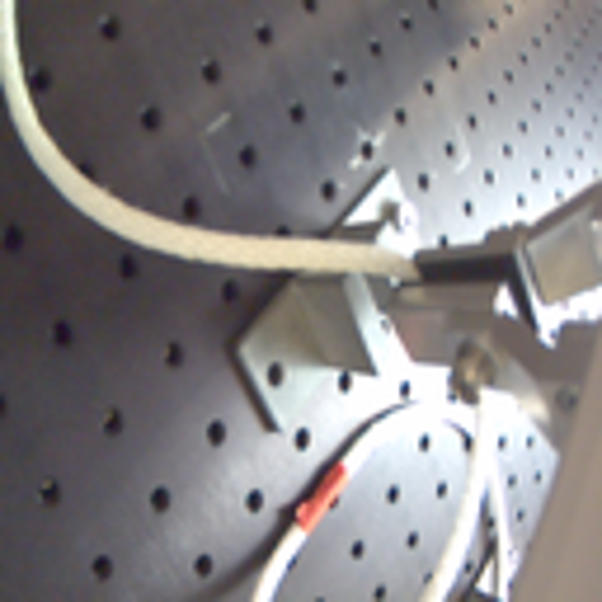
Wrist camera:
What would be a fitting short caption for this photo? Pale cables and a metal bracket
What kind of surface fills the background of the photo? A dark perforated metal panel
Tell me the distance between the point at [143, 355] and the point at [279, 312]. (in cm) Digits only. 4.7
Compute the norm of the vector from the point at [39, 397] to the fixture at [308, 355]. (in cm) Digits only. 8.9
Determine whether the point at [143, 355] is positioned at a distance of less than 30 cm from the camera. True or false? True.
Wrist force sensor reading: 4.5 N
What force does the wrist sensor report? The wrist sensor reports a force of 4.5 N.
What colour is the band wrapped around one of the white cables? Red
